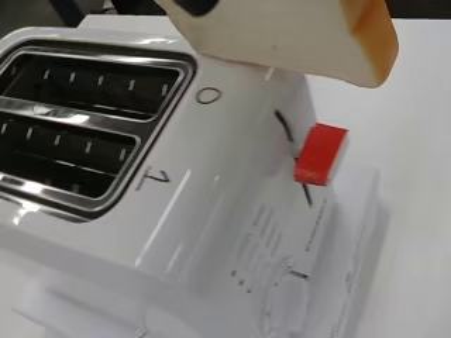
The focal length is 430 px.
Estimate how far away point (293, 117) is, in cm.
23.8
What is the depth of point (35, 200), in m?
0.21
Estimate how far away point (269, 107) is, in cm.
22.0
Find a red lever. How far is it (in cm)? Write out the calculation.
Position in the image: (320, 152)
Endpoints: (306, 183), (331, 127)
Apparent size = √((331 − 306)² + (183 − 127)²) = 61 px
Actual size ≈ 3.5 cm
Depth = focal length × actual size ÷ apparent size = 430 × 3.5 ÷ 61 = 24.7 cm
